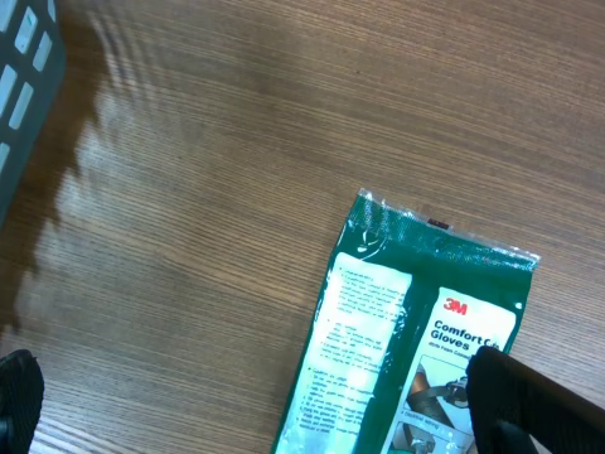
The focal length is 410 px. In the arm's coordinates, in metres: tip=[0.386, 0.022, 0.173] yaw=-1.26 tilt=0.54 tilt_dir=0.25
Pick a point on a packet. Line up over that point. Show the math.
Packet: pixel (424, 291)
Where the gripper would land: (243, 300)
Gap right in the picture ≈ 0.119 m
Gap up in the picture ≈ 0.008 m
Picture right, in the arm's axes = (cos(yaw), sin(yaw)) = (cos(-1.26), sin(-1.26)) = (0.306, -0.952)
Picture up, in the arm's axes = (-sin(yaw), cos(yaw)) = (0.952, 0.306)
Move = gap right × picture right + gap up × picture up = 0.119 × (0.306, -0.952) + 0.008 × (0.952, 0.306) = (0.044, -0.111) m
Goal = tip + move = (0.386, 0.022) + (0.044, -0.111) = (0.430, -0.089) m
Distance to move = √(0.044² + (-0.111)²) = 0.119 m
Lined up before moving (within 0.02 m)? 0.119 ≥ 0.02, so no
